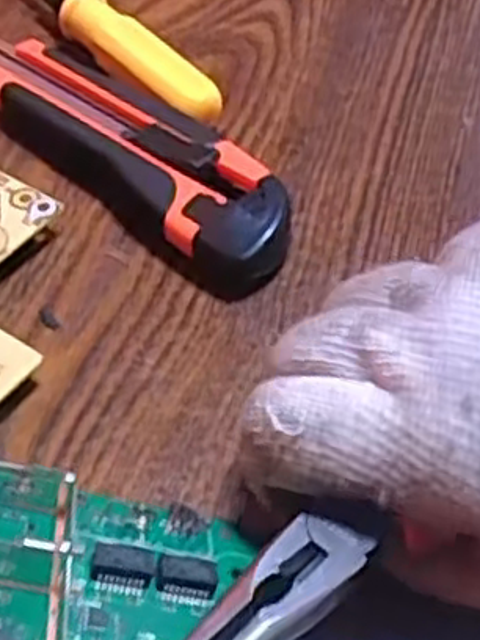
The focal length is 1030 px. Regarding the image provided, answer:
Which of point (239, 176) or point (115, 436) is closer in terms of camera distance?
point (115, 436)

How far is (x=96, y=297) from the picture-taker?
0.32 metres

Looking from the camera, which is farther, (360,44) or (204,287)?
(360,44)

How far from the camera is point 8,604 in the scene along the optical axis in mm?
197

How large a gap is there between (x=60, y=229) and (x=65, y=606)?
0.532 feet

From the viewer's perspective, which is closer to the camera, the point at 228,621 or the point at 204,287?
the point at 228,621

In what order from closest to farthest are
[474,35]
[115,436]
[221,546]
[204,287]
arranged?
1. [221,546]
2. [115,436]
3. [204,287]
4. [474,35]

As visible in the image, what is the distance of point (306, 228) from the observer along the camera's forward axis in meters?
0.34

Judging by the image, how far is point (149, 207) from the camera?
327mm

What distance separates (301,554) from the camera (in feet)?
0.69

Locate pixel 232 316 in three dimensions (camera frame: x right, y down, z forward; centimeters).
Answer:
(-0.2, -0.1, 30.8)

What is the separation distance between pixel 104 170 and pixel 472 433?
179mm

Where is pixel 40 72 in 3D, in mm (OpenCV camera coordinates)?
(-72, -89, 377)

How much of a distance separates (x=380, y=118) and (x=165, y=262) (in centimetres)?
10.4

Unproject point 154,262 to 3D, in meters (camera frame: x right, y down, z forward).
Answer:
(-0.027, -0.018, 0.325)

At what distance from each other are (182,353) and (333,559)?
0.10 meters

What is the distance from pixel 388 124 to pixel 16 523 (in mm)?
219

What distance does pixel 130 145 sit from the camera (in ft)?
1.11

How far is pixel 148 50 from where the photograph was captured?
37.6 centimetres

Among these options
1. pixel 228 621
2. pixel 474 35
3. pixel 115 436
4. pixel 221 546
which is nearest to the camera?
pixel 228 621

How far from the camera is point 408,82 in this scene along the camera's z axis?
1.277ft

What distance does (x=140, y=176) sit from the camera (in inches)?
13.08

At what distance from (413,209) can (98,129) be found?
10.8 centimetres
